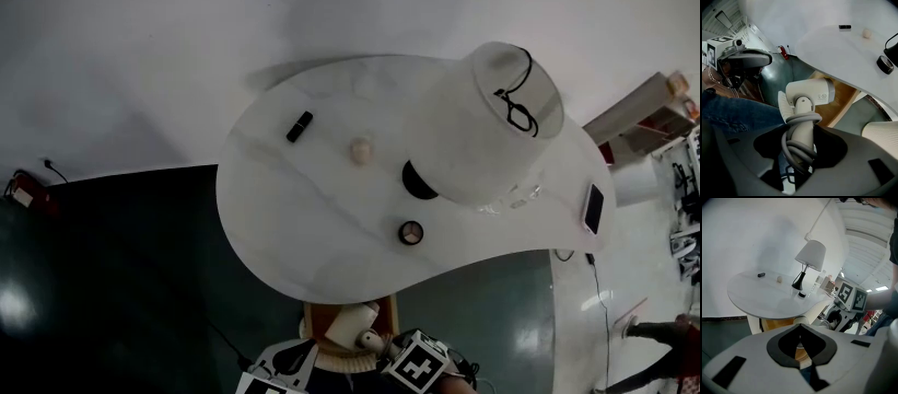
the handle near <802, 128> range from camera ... 7.9 cm.
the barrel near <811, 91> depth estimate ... 11.7 cm.
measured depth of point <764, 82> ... 180.1 cm.
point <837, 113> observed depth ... 26.8 cm.
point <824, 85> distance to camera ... 11.3 cm.
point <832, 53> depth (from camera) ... 12.5 cm.
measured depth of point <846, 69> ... 9.7 cm.
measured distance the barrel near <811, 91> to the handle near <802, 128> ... 7.2 cm.
